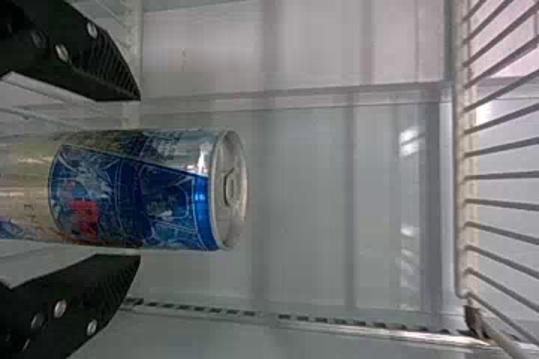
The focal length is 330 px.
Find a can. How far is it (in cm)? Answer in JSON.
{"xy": [142, 189], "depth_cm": 12.0}
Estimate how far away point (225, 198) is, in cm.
13.3
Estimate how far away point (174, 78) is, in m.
0.304
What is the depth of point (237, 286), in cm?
29.3
